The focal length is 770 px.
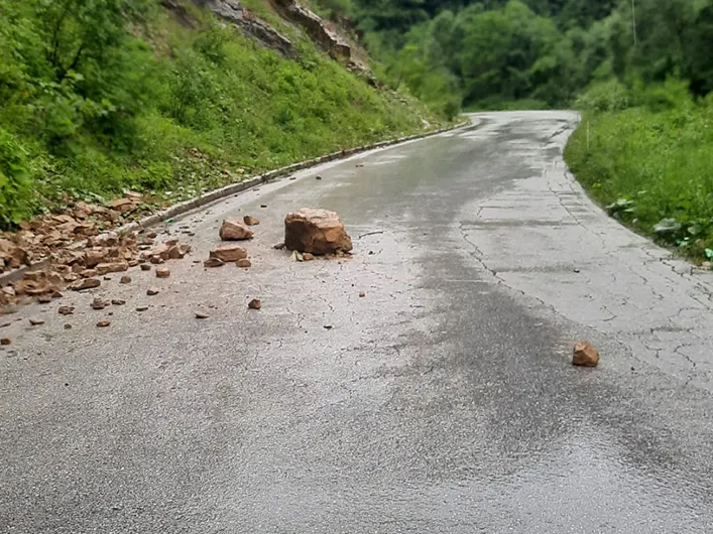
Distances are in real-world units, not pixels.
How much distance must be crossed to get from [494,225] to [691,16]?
32.2 meters

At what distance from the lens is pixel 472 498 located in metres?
3.68

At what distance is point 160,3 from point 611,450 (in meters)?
23.8

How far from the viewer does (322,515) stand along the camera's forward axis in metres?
3.56

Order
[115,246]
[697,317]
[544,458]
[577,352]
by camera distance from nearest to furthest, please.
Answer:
[544,458] < [577,352] < [697,317] < [115,246]

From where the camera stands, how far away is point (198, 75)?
20.5 m

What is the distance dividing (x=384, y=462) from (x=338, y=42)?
3435 cm

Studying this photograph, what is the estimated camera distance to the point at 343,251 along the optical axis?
919cm

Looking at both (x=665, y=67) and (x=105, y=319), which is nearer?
(x=105, y=319)

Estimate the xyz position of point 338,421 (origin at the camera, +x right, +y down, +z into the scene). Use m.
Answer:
(-0.11, 0.92, 4.56)

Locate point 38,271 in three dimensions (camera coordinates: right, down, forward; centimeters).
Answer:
(-343, 5, 820)

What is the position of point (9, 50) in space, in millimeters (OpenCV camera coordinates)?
(-6085, -3794, 13315)

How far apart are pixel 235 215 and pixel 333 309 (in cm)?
561

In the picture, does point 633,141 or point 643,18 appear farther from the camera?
point 643,18

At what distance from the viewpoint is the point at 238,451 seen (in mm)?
4190

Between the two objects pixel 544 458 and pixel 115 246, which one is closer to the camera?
pixel 544 458

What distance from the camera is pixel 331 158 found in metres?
21.9

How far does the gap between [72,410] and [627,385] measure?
11.8 ft

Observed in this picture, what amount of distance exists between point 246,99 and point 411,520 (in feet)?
68.4

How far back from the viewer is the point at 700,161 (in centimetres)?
1226

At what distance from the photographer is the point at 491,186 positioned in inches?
588

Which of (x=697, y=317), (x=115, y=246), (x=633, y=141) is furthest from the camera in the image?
(x=633, y=141)

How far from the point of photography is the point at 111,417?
15.3 ft
